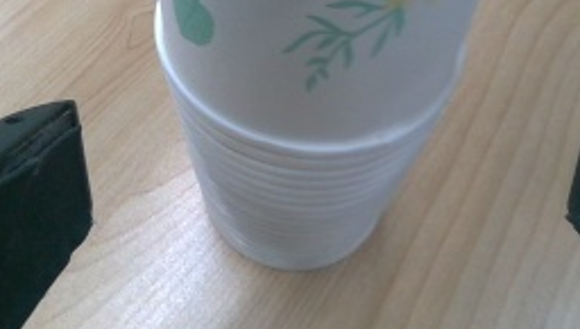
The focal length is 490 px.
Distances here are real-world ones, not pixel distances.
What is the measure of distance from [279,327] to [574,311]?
10.9 centimetres

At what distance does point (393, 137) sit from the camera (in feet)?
0.327

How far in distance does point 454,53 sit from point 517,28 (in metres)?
0.176

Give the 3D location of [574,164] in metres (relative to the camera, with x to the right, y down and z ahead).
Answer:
(0.123, 0.000, 0.210)

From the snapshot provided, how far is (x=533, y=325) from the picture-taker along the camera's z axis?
18.1cm

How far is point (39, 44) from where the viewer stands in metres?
0.226

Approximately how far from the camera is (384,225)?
7.68 inches

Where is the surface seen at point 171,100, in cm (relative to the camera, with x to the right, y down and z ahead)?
(-5.2, -2.8, 21.6)

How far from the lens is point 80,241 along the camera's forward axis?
0.090 metres

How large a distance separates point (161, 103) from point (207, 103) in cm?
12.3

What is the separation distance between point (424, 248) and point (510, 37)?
12.2 centimetres

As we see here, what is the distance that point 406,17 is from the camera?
72 millimetres

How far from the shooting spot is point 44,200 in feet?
0.257

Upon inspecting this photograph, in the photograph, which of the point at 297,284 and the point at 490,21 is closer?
the point at 297,284

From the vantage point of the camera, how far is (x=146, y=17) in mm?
235

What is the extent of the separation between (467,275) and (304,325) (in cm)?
6.4

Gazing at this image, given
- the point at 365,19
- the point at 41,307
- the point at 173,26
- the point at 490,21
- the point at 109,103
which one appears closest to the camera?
the point at 365,19

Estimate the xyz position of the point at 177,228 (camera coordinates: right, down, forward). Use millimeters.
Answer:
(-43, 24, 191)

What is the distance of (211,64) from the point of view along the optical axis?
88mm

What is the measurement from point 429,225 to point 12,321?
15.5 centimetres

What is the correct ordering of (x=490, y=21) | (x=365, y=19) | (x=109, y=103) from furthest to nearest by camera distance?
(x=490, y=21), (x=109, y=103), (x=365, y=19)

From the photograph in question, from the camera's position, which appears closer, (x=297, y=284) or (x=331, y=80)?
(x=331, y=80)
